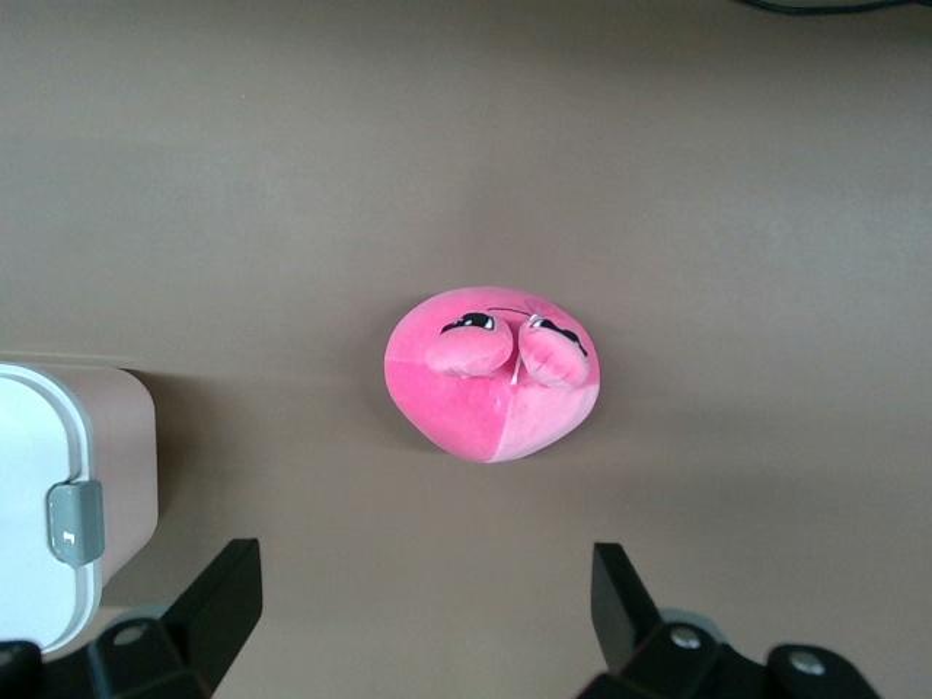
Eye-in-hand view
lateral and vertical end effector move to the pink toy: right 26 millimetres / up 25 millimetres
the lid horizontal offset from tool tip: left 304 millimetres
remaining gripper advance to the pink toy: 213 millimetres
